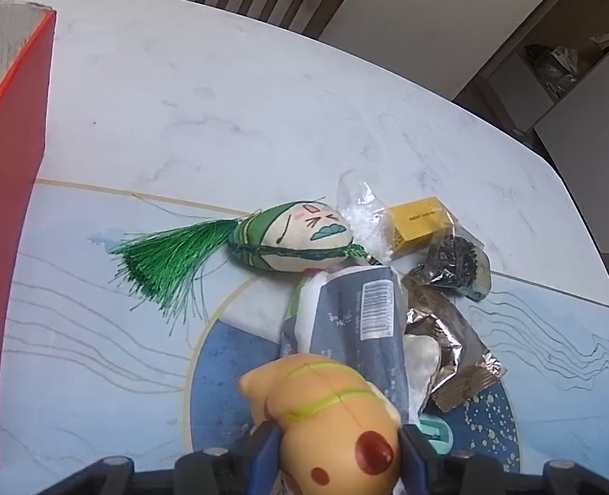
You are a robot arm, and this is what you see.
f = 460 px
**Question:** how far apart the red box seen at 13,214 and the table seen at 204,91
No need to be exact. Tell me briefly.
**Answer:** About 21 cm.

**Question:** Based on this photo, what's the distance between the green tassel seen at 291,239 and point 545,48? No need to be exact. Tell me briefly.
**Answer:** approx 296 cm

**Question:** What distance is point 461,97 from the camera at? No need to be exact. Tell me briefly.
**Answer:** Looks like 259 cm.

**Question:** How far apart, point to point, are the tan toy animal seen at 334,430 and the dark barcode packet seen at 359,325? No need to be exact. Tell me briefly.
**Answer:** Around 10 cm, point to point.

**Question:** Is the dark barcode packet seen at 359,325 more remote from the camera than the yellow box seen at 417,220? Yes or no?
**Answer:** No.

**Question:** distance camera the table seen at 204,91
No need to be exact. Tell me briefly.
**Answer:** 37 cm or so.

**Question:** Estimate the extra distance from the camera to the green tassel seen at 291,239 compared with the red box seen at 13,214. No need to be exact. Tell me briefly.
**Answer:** 5 cm more distance.

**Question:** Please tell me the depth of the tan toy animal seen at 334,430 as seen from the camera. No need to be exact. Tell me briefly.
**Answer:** Maybe 13 cm.

